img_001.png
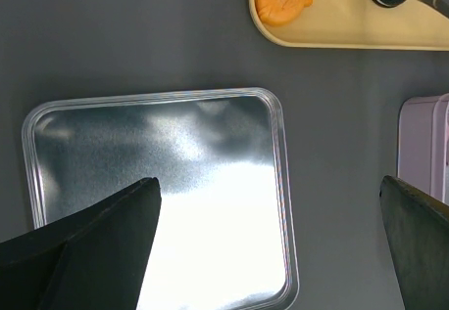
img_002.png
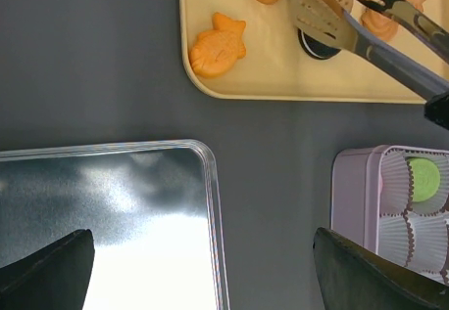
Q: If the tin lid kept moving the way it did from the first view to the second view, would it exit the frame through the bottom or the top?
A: the bottom
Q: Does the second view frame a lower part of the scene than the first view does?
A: no
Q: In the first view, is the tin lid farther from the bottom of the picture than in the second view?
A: yes
